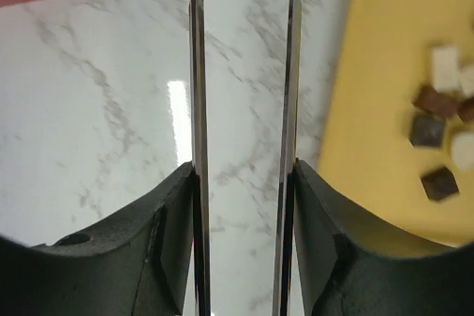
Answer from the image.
From where the picture was taken, the chocolate near (440, 186) is about thirty-four centimetres away.
The true width of the chocolate near (440, 186) is three centimetres.
